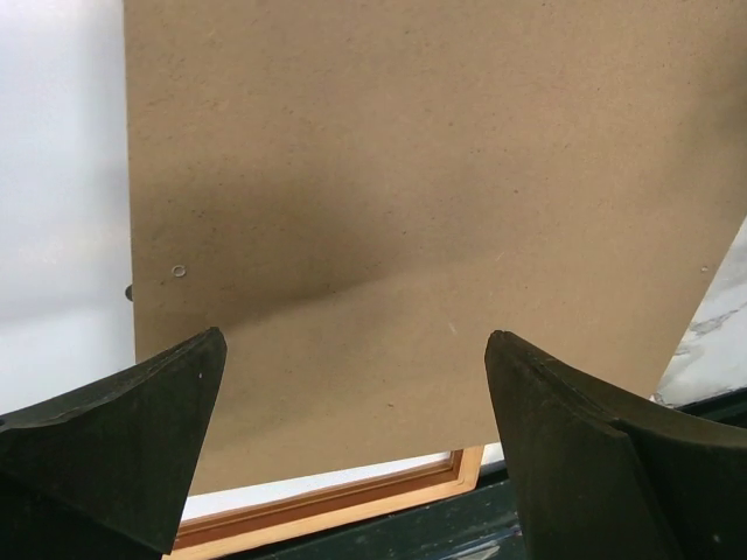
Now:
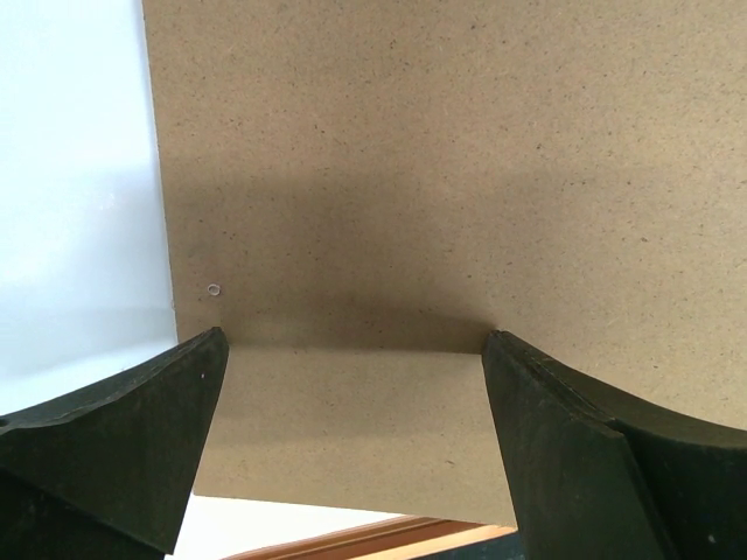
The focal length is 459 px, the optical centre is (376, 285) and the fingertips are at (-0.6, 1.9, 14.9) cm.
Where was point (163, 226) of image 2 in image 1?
[127, 211]
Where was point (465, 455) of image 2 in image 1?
[402, 396]
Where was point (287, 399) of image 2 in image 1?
[248, 375]
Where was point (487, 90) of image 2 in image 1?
[417, 80]
